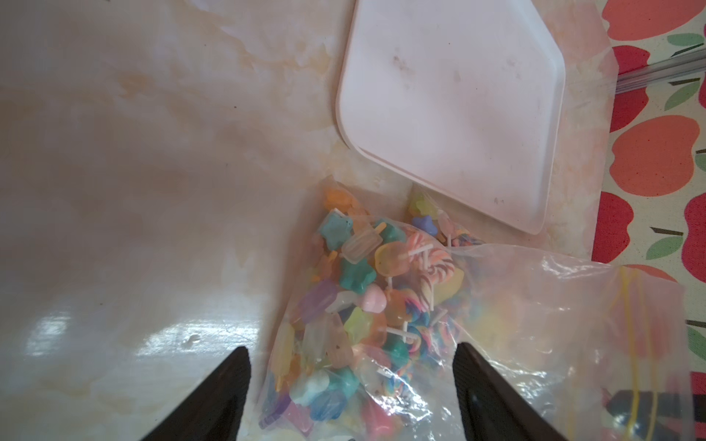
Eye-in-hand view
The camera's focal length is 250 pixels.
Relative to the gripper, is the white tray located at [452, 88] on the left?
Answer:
No.
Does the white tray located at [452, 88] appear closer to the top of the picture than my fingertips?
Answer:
Yes.
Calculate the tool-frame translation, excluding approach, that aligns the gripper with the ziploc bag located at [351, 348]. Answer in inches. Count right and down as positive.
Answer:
0.1, 1.7
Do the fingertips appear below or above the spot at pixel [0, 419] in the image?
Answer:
Above.
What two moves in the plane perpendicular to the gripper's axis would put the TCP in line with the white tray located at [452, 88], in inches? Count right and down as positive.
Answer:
4.3, -3.3
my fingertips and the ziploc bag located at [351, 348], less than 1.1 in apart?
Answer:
No.
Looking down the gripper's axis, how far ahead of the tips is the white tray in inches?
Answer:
8.8
